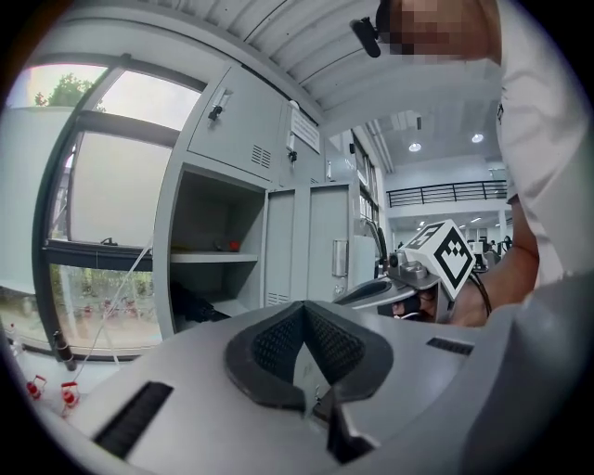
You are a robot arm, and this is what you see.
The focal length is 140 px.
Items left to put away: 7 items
How far from the spot at pixel (x=193, y=304) is the spot at (x=422, y=238)?
22.7 inches
Camera distance of the spot at (x=290, y=228)?
15.7 inches
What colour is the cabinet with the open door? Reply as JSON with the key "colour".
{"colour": "grey"}
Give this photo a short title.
Gripper beside an open cabinet
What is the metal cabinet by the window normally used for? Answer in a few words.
Storing things
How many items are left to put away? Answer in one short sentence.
There are 7 items left to put away.
